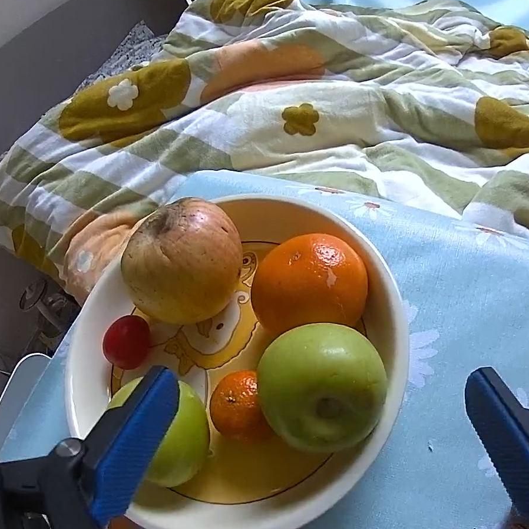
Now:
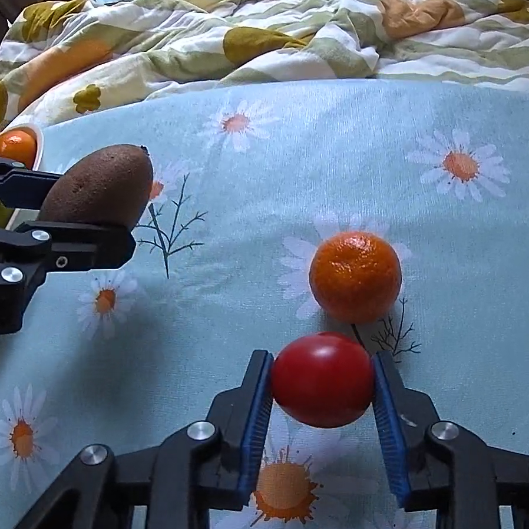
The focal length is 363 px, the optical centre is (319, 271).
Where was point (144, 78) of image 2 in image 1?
[375, 120]
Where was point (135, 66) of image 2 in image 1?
[367, 102]
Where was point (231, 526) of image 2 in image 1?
out of view
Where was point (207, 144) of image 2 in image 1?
out of view
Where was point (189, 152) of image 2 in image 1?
out of view
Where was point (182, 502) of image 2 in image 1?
on the gripper
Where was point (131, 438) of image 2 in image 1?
out of view
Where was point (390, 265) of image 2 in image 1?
out of view
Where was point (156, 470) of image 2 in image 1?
on the gripper
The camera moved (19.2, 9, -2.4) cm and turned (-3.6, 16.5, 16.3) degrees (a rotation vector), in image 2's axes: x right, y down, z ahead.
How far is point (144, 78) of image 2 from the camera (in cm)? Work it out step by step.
Same point in image 1: (375, 120)
Lens distortion: too large to triangulate
Estimated depth ~ 56.0 cm
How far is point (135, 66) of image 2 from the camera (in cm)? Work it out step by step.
Same point in image 1: (367, 102)
Lens distortion: too large to triangulate
Estimated depth ~ 55.3 cm
